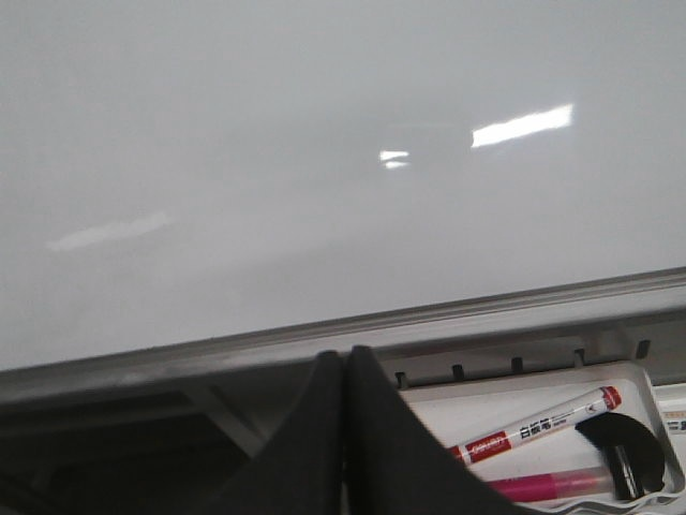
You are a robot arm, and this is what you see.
### Determine the displacement, expressed in the gripper frame, that brings the fingertips to the red-capped marker at (535, 428). Tell me briefly.
Should be 12.9 cm to the right, 16.9 cm down and 18.9 cm forward.

### Where's the white tray at (643, 377) relative to the claw, left or right? Tell me briefly.
That's right.

### How much more forward travel do the fingers need to be level with the white tray at (643, 377)? Tell me briefly.
Looks like 19.5 cm.

